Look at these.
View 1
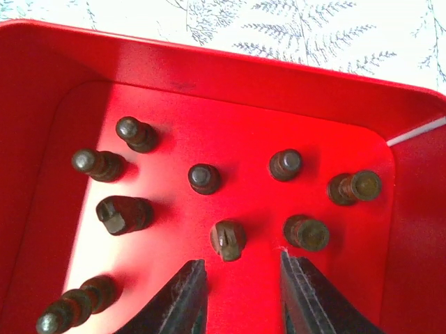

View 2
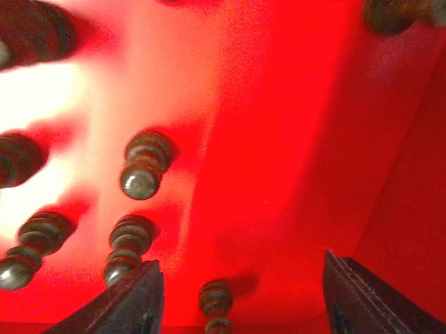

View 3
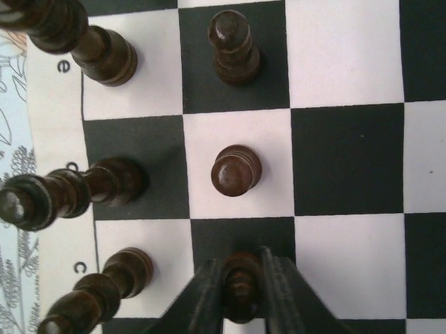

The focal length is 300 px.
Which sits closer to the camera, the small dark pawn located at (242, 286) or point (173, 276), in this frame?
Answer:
small dark pawn located at (242, 286)
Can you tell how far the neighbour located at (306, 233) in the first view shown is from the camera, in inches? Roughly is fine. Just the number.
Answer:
5
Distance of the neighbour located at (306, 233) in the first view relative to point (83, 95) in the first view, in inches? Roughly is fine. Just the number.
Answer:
5
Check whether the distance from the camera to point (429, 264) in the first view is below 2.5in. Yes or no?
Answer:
No
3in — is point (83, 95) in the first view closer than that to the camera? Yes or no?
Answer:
No
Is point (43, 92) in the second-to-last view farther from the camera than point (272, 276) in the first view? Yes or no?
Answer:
No
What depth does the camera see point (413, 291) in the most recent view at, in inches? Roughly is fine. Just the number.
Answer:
4
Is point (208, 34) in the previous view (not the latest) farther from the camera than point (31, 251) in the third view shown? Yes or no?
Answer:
No
